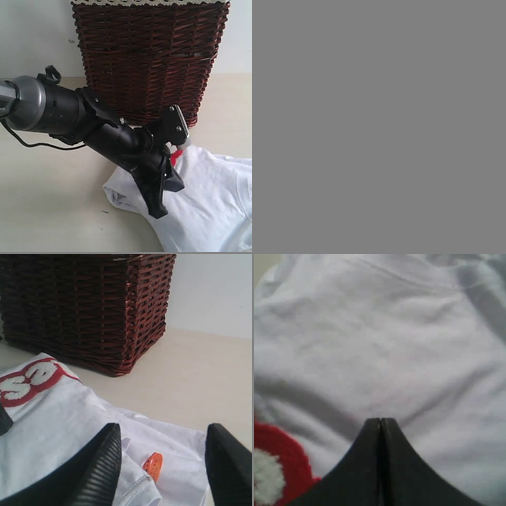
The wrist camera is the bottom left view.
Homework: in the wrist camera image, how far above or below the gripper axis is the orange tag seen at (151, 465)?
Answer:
Down: 136 millimeters.
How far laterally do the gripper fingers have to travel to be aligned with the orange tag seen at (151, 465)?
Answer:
Left: 11 millimeters.
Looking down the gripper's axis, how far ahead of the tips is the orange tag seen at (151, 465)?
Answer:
141 millimeters.
